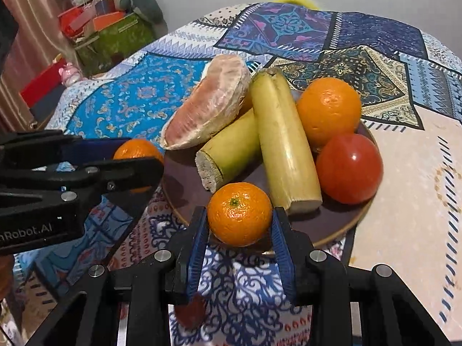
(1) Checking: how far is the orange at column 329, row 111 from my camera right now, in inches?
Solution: 6.0 in.
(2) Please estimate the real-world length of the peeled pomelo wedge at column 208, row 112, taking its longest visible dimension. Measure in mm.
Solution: 93 mm.
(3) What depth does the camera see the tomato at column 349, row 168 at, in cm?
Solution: 12.6 cm.
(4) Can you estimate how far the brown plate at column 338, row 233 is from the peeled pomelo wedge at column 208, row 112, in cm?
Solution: 13.1 cm.
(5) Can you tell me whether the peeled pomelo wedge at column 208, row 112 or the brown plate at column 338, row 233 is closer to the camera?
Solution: The brown plate.
